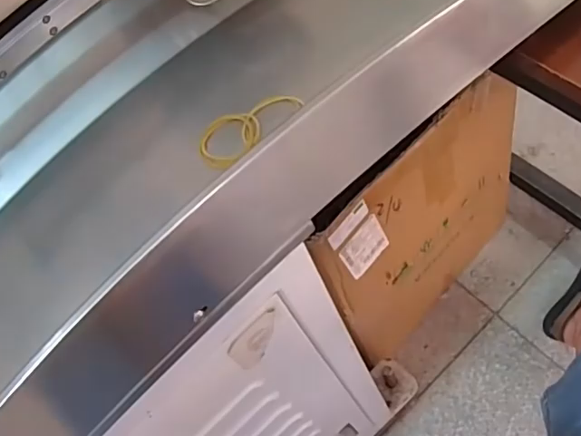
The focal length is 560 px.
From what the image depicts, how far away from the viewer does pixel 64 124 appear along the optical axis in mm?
480

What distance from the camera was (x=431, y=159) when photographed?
786 millimetres

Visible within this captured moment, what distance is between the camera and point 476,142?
0.851 meters

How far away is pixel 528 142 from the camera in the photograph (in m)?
1.335

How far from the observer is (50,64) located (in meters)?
0.487

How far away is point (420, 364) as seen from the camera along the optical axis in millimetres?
1118

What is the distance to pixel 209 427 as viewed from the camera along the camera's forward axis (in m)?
0.511

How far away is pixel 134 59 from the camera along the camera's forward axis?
1.650 ft

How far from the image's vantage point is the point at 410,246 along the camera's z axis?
872 millimetres
